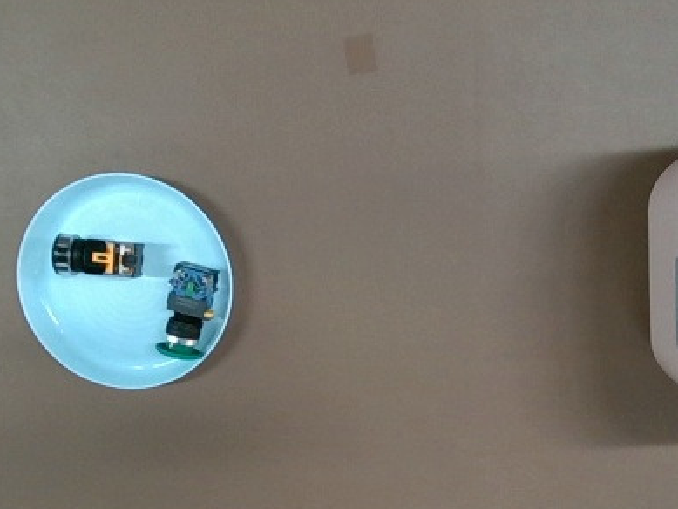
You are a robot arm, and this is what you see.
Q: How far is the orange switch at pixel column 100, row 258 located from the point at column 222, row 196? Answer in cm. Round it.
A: Best guess: 11 cm.
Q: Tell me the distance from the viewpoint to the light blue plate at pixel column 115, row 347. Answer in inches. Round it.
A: Depth: 24 in.
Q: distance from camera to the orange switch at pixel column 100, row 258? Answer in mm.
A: The camera is 556 mm from the orange switch at pixel column 100, row 258.
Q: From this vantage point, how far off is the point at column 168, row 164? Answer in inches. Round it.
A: The camera is 23 in from the point at column 168, row 164.
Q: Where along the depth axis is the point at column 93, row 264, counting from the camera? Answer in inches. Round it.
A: I'd estimate 22 in.
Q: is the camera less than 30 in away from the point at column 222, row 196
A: yes
